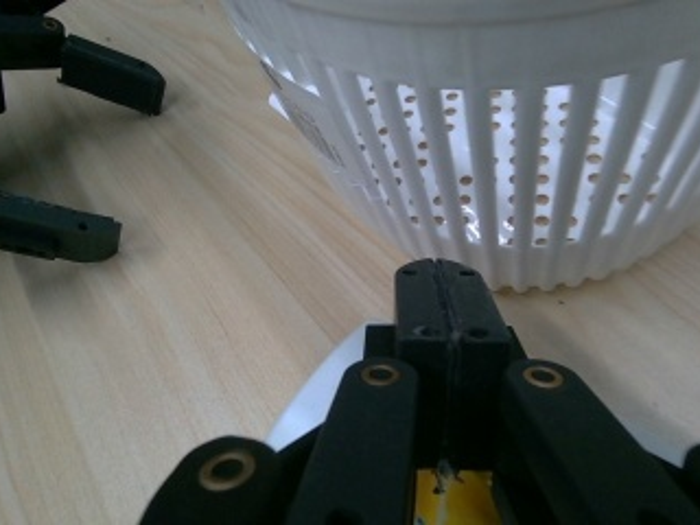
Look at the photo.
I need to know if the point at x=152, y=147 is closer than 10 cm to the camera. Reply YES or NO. NO
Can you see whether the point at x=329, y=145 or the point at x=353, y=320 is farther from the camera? point at x=353, y=320
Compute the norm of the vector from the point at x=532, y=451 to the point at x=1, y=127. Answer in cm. 32.0
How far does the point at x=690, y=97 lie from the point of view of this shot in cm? 7.3
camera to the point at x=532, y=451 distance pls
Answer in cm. 5.8
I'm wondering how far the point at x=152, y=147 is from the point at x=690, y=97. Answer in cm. 21.7
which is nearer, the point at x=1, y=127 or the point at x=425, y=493 point at x=425, y=493
